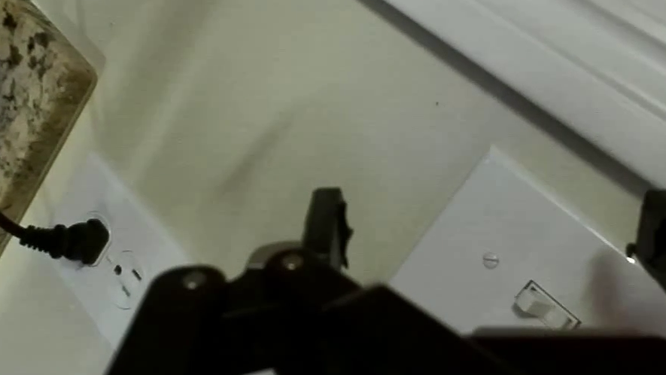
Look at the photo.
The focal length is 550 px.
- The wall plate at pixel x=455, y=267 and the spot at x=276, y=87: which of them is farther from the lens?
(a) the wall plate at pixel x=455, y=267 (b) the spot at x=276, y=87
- (b) the spot at x=276, y=87
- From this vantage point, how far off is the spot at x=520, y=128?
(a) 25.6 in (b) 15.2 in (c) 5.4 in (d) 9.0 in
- (d) 9.0 in
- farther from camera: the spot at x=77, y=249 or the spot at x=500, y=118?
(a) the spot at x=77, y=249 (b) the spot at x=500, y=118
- (a) the spot at x=77, y=249
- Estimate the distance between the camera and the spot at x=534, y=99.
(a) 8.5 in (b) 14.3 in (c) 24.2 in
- (a) 8.5 in
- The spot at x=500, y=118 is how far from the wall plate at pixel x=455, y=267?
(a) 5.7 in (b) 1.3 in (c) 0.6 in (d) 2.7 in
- (d) 2.7 in
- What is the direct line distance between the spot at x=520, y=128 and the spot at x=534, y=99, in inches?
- 0.7 in.
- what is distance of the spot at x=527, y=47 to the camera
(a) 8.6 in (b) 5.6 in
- (a) 8.6 in
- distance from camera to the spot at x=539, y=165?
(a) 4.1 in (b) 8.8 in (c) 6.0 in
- (b) 8.8 in
